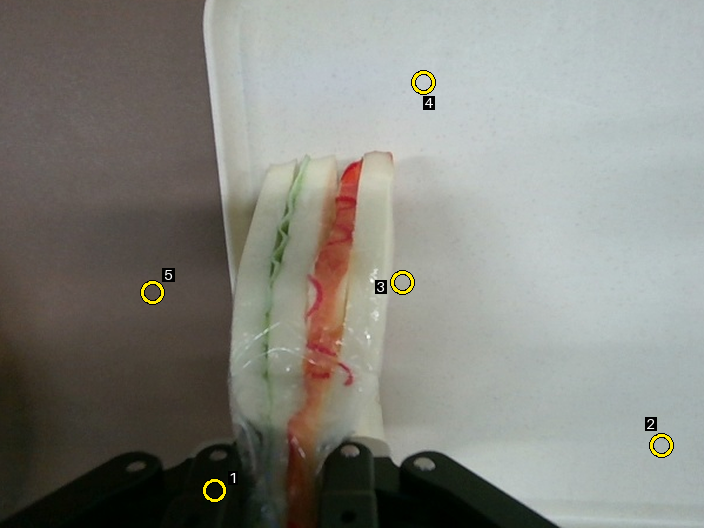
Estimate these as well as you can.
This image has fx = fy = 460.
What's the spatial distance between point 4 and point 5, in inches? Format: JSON {"estimate_in": 6.2}
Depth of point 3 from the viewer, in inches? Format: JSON {"estimate_in": 8.0}
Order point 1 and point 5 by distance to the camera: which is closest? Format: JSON {"estimate": "point 1"}
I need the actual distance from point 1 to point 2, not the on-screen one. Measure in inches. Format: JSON {"estimate_in": 8.3}
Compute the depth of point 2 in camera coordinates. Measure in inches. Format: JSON {"estimate_in": 8.2}
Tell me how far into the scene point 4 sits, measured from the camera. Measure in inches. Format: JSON {"estimate_in": 7.2}
